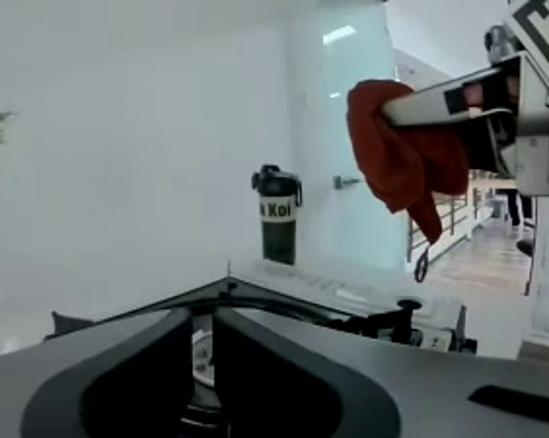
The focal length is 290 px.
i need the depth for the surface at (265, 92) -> around 1.28 m
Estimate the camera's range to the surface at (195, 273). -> around 1.18 m
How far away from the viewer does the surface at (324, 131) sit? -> around 1.56 m
